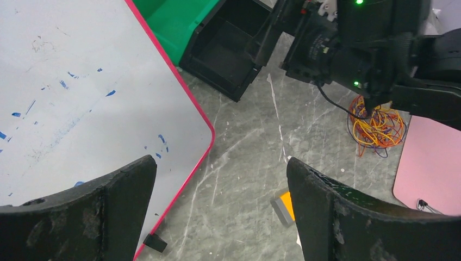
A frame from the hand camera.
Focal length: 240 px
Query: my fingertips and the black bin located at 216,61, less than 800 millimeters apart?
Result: yes
